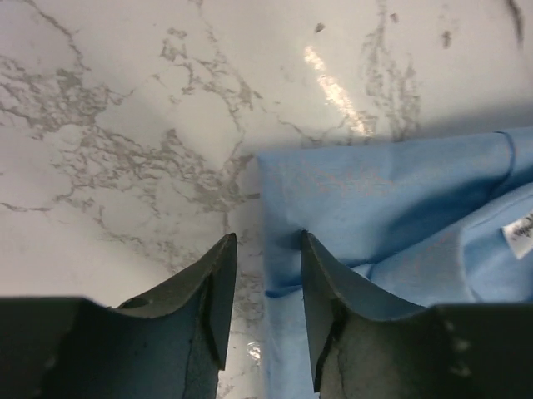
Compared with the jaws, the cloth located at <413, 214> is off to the right.
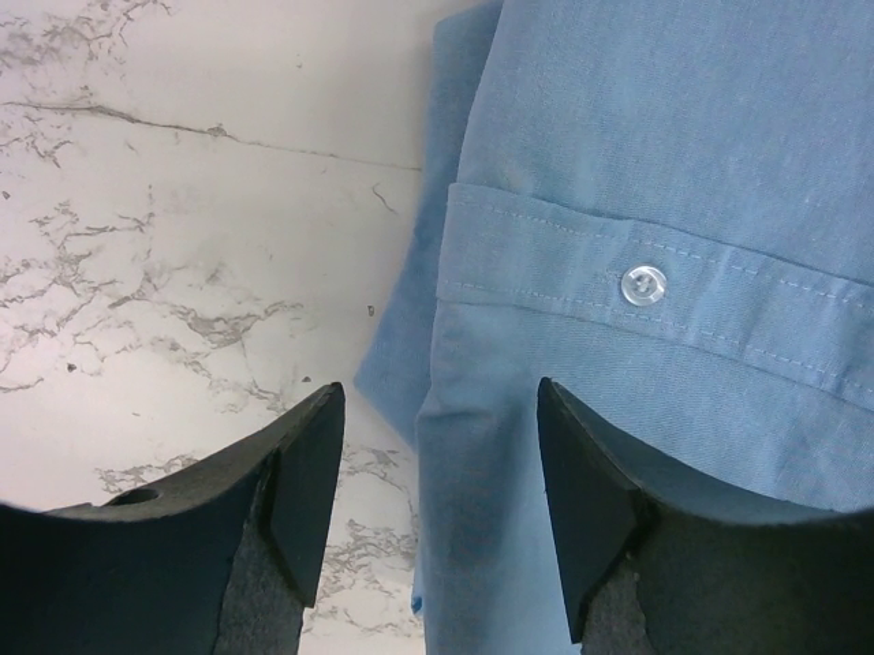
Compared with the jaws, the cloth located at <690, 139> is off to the right.
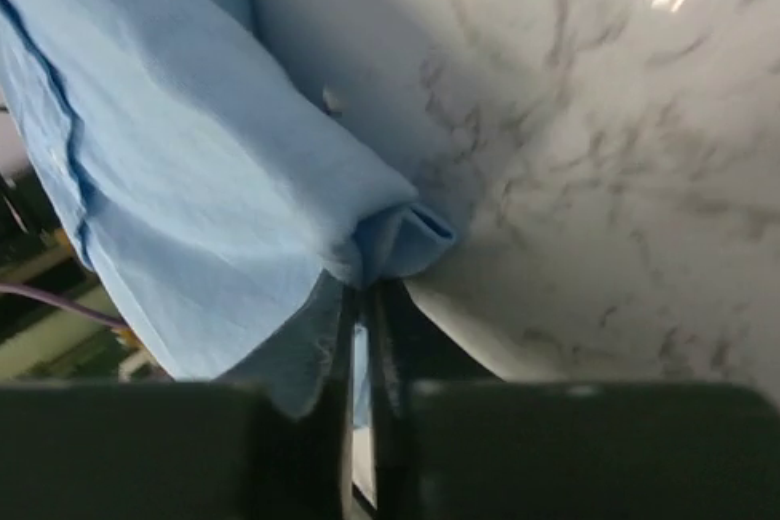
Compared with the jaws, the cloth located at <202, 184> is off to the left.
